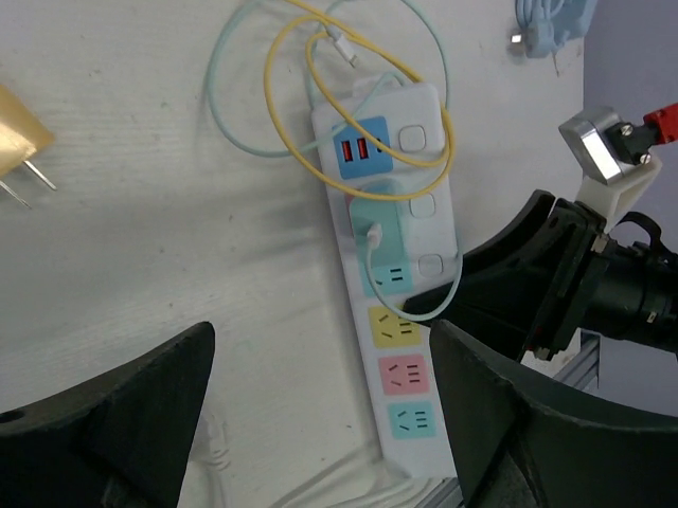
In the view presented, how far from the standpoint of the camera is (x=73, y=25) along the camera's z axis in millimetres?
188

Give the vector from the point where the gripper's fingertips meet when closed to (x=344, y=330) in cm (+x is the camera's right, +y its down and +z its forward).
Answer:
(0.7, 3.2, 16.9)

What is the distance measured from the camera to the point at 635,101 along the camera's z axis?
1.898 ft

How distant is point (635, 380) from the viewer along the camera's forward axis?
26.35 inches

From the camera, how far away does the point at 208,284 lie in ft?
0.79

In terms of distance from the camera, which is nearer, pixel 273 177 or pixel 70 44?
pixel 70 44

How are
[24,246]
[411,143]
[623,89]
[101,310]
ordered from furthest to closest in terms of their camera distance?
[623,89]
[411,143]
[101,310]
[24,246]

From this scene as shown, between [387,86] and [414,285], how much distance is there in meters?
0.13

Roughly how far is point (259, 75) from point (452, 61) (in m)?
0.21

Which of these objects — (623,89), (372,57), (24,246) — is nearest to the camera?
(24,246)

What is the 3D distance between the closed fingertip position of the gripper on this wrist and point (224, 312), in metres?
0.12

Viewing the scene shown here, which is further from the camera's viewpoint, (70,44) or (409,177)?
(409,177)

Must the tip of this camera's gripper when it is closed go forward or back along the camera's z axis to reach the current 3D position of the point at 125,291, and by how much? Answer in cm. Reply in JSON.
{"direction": "forward", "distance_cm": 6.5}

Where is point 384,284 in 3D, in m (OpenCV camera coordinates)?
(0.026, 0.018, 0.281)

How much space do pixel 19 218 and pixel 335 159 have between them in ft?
0.55

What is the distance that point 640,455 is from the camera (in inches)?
1.90

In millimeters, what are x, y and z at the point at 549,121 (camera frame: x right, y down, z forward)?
(255, -171, 514)

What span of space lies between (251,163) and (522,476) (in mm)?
223

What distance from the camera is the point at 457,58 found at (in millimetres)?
378

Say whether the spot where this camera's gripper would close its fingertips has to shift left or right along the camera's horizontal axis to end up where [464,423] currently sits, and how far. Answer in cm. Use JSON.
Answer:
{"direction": "right", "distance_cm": 3.9}

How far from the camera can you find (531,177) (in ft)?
1.62

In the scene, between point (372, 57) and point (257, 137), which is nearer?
point (257, 137)

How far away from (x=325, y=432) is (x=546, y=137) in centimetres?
43.5

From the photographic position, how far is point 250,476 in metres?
0.27

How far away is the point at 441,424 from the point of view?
31.8cm

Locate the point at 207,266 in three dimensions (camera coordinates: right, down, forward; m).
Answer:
(-0.081, 0.005, 0.241)

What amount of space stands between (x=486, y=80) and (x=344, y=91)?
194mm
